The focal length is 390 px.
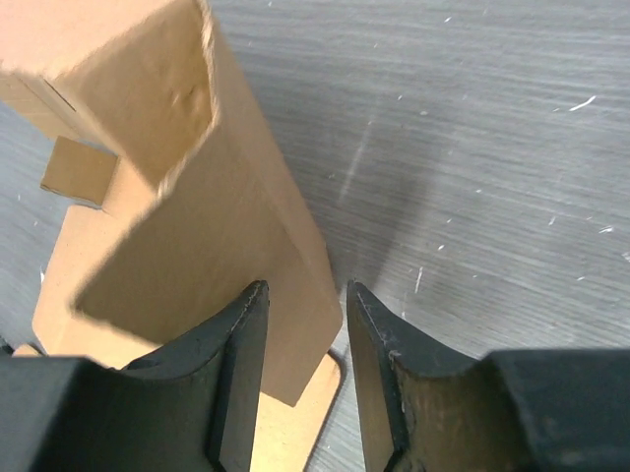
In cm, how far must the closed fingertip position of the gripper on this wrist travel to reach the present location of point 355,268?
12.4

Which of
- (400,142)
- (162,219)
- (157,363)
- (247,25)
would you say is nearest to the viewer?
(157,363)

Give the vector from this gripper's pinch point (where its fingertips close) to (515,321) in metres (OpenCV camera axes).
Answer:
(0.121, 0.029, 0.072)

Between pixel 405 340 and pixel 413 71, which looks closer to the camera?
pixel 405 340

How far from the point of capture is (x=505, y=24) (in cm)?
23.8

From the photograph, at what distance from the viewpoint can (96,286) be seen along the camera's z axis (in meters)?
0.097

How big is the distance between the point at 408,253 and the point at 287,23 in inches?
8.41

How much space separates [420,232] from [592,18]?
0.153 metres

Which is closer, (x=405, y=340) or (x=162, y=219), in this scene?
(x=405, y=340)

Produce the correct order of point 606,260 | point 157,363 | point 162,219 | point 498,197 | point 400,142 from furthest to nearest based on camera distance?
1. point 400,142
2. point 498,197
3. point 606,260
4. point 162,219
5. point 157,363

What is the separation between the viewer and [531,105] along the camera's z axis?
0.227 meters

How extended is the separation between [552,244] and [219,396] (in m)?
0.211

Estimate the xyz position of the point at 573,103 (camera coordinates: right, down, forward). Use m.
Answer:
(0.150, -0.078, 0.217)

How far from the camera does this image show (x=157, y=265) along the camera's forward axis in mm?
110

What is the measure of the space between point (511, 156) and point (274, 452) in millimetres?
261

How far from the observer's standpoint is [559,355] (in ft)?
0.113

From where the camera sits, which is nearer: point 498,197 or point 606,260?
point 606,260

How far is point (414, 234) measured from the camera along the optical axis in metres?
0.252

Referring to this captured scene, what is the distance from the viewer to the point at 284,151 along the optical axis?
305 mm

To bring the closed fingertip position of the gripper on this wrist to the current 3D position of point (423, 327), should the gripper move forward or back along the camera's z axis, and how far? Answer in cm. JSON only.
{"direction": "forward", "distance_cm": 9.5}

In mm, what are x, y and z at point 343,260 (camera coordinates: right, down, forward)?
(24, 14, 274)

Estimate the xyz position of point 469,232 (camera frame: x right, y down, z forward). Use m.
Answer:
(0.098, -0.005, 0.237)

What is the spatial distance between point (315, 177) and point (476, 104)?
118mm

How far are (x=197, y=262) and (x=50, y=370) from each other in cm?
9.0

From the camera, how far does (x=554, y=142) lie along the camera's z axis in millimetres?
220

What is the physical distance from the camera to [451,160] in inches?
9.67

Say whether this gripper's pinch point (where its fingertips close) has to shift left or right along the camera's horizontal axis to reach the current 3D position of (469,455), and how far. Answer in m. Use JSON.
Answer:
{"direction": "right", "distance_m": 0.020}
